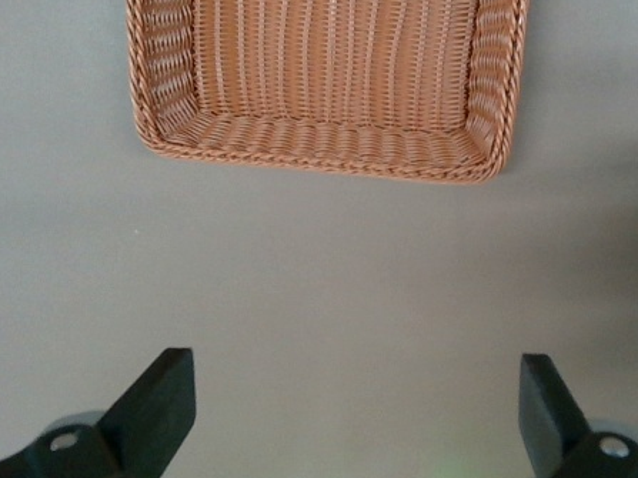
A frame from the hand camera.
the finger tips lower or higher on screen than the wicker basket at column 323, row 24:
Lower
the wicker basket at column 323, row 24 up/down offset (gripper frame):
Up: 17.3cm
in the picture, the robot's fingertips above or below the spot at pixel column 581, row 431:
Above
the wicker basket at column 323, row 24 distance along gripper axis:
38.5cm
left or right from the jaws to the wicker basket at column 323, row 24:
Left
